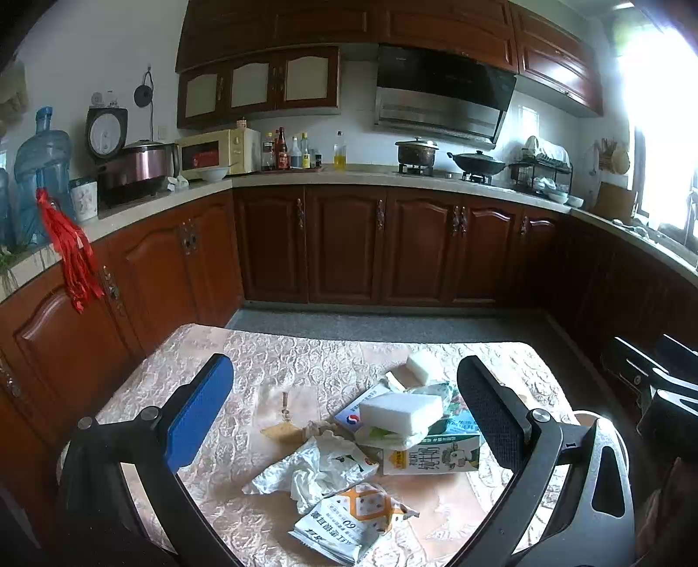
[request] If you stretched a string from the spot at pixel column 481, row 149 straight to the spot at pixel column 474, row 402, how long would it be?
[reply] roughly 6.7 ft
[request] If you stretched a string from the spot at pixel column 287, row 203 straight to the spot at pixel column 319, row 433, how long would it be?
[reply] roughly 3.9 ft
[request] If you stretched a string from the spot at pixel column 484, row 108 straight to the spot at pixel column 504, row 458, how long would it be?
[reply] roughly 6.6 ft
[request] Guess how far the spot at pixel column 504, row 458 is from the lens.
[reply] roughly 0.2 ft
